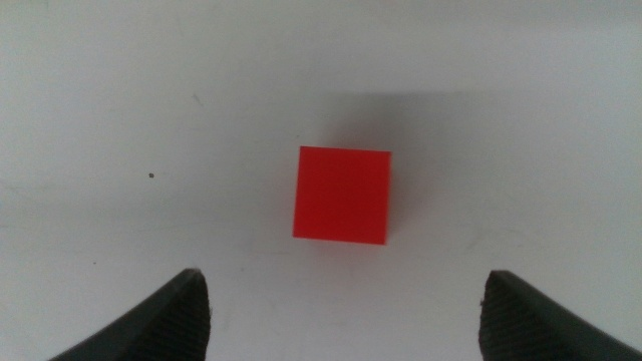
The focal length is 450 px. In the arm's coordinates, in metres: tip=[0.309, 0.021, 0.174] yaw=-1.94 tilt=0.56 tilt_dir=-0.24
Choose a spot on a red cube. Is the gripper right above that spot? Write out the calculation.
Red cube: pixel (344, 174)
Going straight down, the gripper lands at: (353, 288)
Offset right in the image ≈ -0.003 m
Offset up in the image ≈ 0.060 m
Image right, in the arm's axes = (cos(yaw), sin(yaw)) = (cos(-1.94), sin(-1.94)) = (-0.361, -0.933)
Image up, in the arm's axes = (-sin(yaw), cos(yaw)) = (0.933, -0.361)
Move = offset right · image right + offset up · image up = -0.003 · (-0.361, -0.933) + 0.060 · (0.933, -0.361) = (0.057, -0.019) m
Goal = tip + move = (0.309, 0.021) + (0.057, -0.019) = (0.366, 0.002) m
Length of the move = √(0.057² + (-0.019)²) = 0.060 m
Lined up (within 0.02 m)? 0.060 ≥ 0.02, so no
